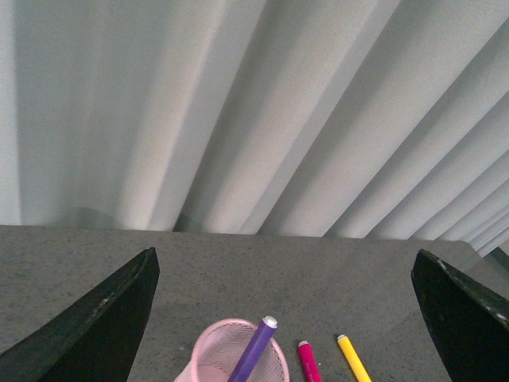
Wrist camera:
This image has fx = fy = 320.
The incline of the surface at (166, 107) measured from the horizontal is 88°.
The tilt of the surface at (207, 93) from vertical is 2°.
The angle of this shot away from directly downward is 59°.
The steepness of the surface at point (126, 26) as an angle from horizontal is 84°.
